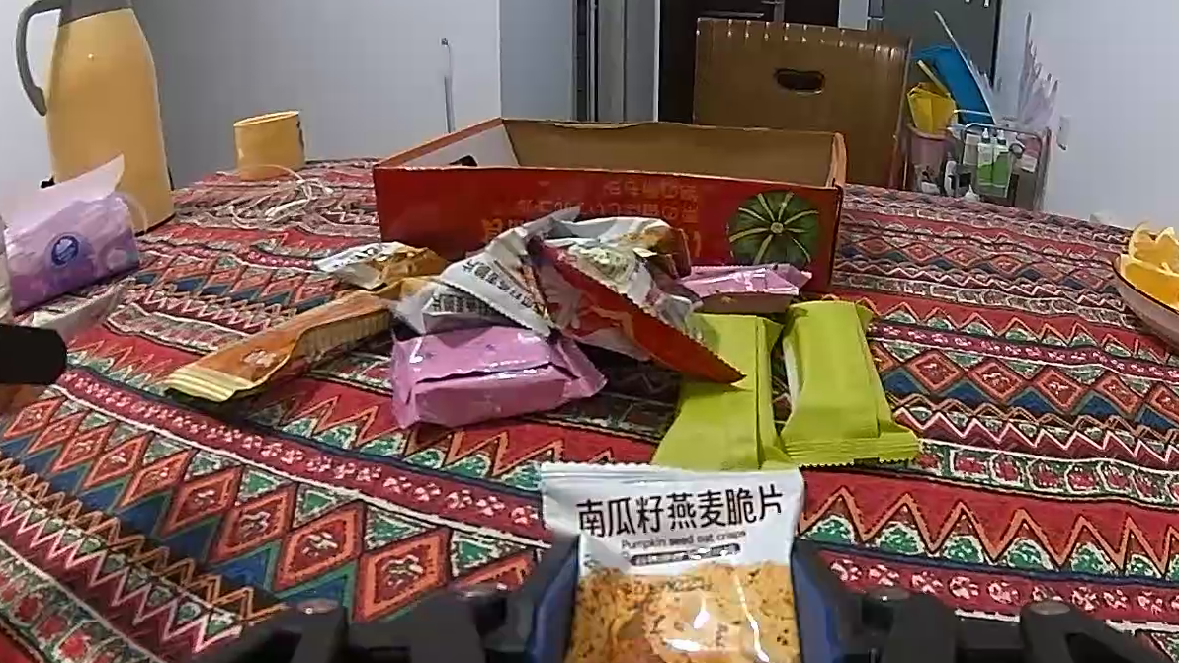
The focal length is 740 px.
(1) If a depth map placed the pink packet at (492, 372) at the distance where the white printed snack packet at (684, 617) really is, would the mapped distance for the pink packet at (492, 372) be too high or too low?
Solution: Too low.
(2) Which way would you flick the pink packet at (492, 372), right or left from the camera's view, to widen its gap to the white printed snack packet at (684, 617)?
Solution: Left.
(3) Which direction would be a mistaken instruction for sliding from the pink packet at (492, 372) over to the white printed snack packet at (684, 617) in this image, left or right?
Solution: Left.
